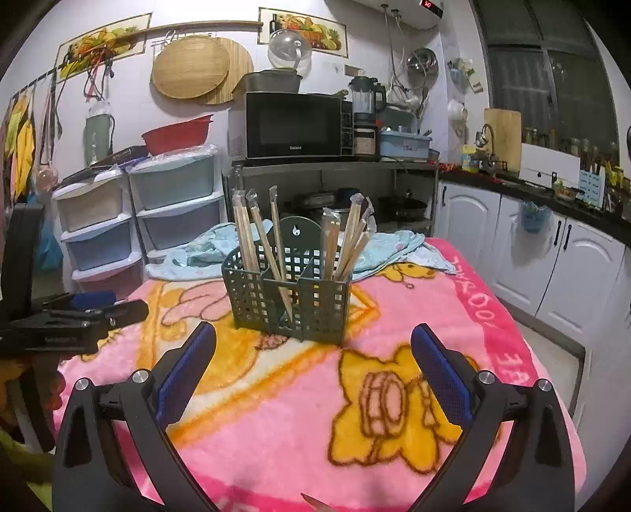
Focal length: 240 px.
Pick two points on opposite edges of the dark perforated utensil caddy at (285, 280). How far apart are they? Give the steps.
True size ≈ 17.5 cm
Opposite edges: (278, 334), (294, 216)
Size in the image = √((294 − 278)² + (334 − 216)²) = 119 px
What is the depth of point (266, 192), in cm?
121.4
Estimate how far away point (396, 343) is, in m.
0.316
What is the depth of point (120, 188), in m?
0.633
